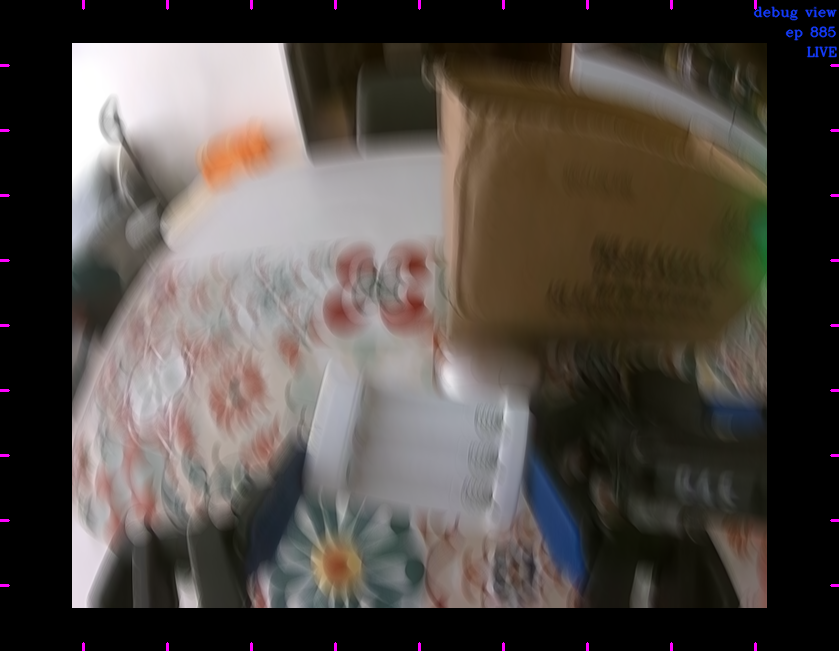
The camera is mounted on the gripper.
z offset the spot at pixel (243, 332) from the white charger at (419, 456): 0.133 meters.
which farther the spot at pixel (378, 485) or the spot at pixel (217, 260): The spot at pixel (217, 260).
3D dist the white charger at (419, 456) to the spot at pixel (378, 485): 0.017 meters.
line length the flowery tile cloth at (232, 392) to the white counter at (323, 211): 0.233 meters.
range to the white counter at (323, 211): 0.350 meters.
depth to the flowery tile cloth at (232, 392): 0.201 meters.
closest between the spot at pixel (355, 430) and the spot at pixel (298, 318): The spot at pixel (355, 430).
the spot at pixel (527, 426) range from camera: 0.104 meters.
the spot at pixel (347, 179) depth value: 0.406 meters.
